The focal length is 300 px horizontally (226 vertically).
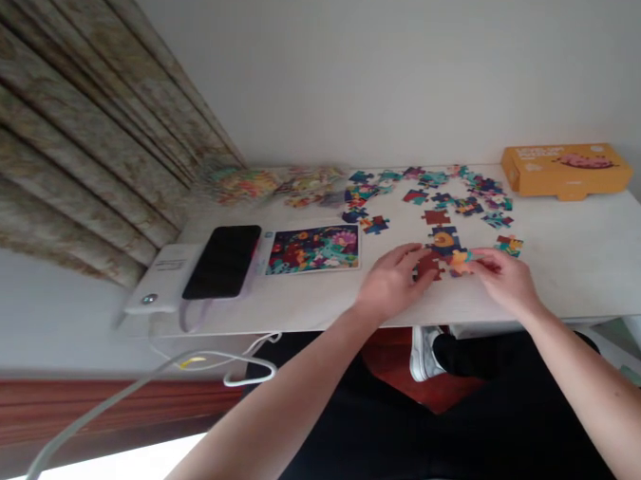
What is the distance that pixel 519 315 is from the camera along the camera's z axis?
13.20 inches

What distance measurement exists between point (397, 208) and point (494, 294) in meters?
0.292

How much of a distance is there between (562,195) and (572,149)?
152mm

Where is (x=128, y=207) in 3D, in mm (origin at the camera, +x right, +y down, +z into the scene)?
(-257, -66, 527)

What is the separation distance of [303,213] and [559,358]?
1.705 feet

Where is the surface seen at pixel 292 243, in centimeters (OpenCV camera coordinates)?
(-4.6, 0.6, 59.1)

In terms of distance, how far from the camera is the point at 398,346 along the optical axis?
1.085m

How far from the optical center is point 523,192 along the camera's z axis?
489 mm

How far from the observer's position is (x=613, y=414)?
23.4 centimetres

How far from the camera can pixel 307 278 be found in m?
0.532

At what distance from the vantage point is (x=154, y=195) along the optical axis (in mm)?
596

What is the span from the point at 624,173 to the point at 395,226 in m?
0.481

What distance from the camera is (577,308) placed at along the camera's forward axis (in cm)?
34.7

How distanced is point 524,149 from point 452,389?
35.53 inches

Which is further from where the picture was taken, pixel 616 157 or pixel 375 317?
pixel 616 157

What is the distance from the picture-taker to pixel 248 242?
56.1cm

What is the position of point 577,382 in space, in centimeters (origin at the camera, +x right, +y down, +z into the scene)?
(27.1, 20.9, 26.7)

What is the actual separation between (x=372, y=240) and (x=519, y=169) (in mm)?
344

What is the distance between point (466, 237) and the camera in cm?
48.6
